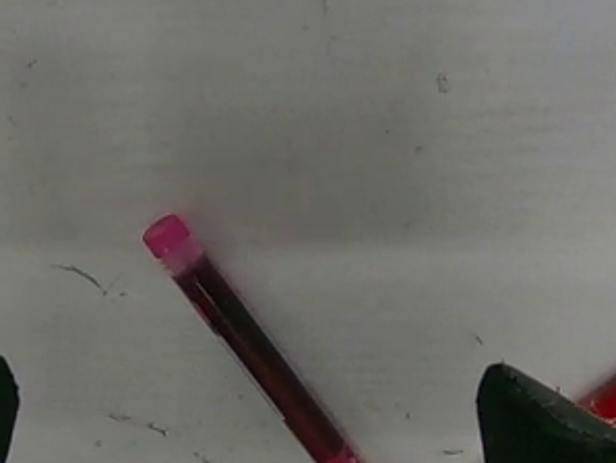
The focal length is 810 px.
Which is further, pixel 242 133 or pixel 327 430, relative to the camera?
pixel 327 430

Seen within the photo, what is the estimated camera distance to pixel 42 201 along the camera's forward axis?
0.586 ft

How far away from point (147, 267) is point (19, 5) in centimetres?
6.3

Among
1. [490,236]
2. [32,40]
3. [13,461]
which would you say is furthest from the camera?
[13,461]

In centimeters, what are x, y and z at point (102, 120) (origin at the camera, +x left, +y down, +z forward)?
(4.3, -2.3, 17.1)

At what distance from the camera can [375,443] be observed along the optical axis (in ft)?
0.708

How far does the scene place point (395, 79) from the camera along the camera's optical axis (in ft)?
0.563

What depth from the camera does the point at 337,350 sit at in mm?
201

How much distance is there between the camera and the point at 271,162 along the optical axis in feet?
0.584

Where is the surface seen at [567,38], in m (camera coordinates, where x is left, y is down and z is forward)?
(-0.053, -0.039, 0.170)

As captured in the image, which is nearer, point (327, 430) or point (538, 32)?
point (538, 32)

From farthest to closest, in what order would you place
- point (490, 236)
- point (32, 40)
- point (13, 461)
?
point (13, 461) > point (490, 236) > point (32, 40)

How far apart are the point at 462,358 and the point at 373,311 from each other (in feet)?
0.091

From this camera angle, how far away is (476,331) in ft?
0.660

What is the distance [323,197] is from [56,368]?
0.080 meters

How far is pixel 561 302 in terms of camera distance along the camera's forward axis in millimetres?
199

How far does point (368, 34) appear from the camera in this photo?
0.167m

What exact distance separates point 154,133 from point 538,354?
0.361 feet

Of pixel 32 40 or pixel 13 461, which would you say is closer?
pixel 32 40

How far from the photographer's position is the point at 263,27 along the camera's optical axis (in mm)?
165

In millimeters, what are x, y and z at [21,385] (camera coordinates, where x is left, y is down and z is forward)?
(73, 39, 200)

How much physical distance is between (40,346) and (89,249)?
0.031 m

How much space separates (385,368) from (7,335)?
0.094 metres
